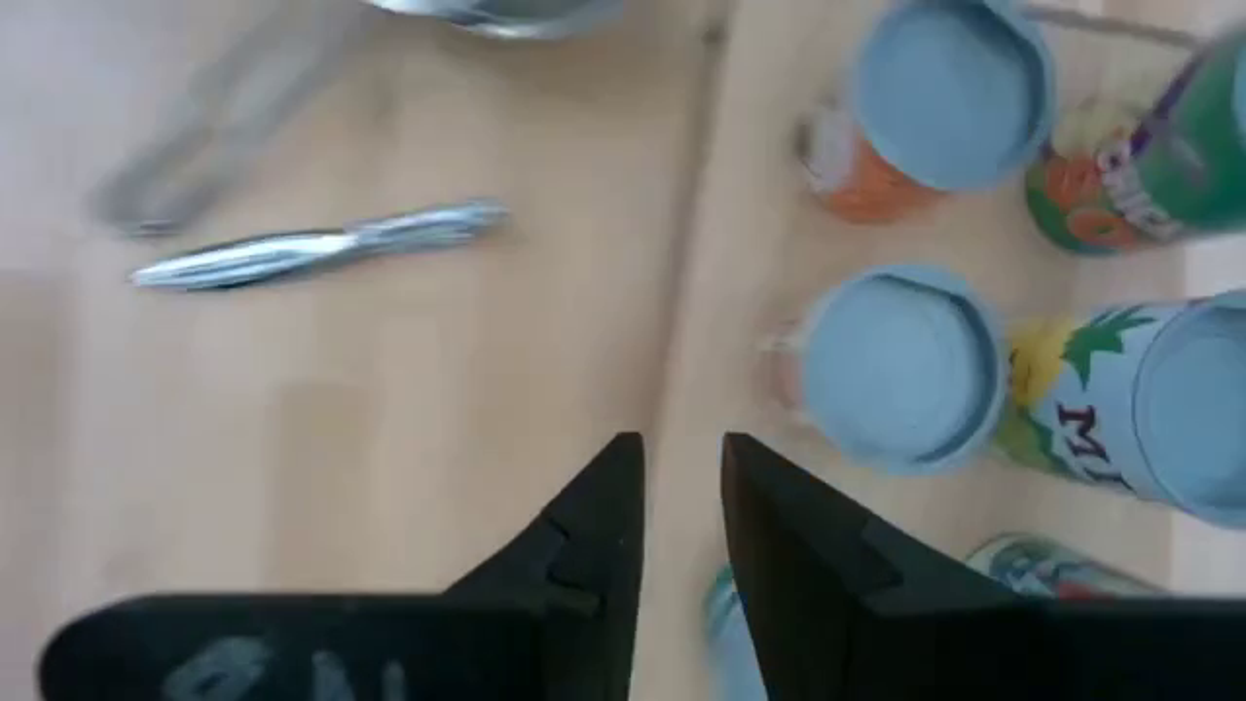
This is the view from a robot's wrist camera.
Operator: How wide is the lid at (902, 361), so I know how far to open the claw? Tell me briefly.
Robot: Something like 0.060 metres.
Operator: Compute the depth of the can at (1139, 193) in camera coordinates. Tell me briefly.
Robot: Roughly 0.199 metres from the viewpoint.
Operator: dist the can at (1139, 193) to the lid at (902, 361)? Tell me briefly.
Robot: I'd say 0.095 metres.
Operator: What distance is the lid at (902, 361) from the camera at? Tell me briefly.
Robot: It's roughly 0.192 metres from the lens.
